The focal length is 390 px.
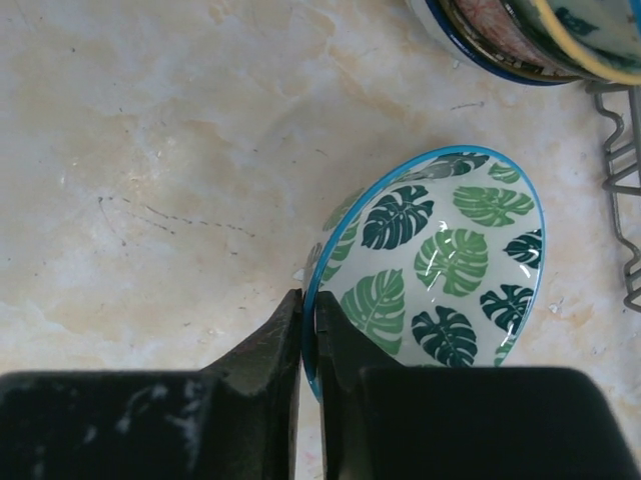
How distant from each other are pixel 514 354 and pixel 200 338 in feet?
0.646

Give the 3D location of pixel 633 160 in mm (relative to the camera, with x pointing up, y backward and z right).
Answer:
(50, -234, 189)

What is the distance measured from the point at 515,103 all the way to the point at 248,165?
0.143 meters

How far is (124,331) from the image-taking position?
0.599 ft

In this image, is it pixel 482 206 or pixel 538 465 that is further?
pixel 482 206

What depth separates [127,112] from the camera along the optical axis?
0.524 ft

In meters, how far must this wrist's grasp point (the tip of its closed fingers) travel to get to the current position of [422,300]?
0.063

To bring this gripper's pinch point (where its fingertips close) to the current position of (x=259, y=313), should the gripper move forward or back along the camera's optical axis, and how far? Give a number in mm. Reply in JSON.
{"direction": "forward", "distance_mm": 49}

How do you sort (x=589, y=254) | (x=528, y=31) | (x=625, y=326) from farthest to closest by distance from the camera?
(x=625, y=326)
(x=589, y=254)
(x=528, y=31)

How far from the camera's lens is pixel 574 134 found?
0.221 m

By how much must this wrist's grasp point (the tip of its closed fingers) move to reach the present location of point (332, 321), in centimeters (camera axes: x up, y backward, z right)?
(-0.1, 4.1, 0.7)

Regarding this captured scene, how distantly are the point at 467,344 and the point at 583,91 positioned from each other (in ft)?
0.512

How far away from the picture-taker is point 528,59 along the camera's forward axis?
0.127 metres

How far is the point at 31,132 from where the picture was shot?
0.153 meters

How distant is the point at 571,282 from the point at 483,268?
11.0 centimetres

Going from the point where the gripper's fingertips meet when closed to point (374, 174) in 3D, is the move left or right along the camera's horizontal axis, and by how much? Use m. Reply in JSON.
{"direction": "right", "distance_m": 0.030}

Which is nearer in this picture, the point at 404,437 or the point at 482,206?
the point at 404,437

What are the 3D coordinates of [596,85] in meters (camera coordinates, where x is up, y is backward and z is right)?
(0.086, -0.211, 0.150)

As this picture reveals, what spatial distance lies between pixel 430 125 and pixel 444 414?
18.6 cm

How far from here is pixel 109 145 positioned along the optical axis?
0.528 feet

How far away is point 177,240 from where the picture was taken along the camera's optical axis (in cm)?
17.8

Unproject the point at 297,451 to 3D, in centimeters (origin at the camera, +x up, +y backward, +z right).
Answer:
(-12.1, -22.7, -1.3)

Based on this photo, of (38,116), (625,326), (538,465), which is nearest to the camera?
(538,465)

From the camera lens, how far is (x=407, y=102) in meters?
0.190

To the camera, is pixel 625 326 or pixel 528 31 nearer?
pixel 528 31

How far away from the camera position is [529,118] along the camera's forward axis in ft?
0.690

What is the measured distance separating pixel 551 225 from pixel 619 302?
0.091m
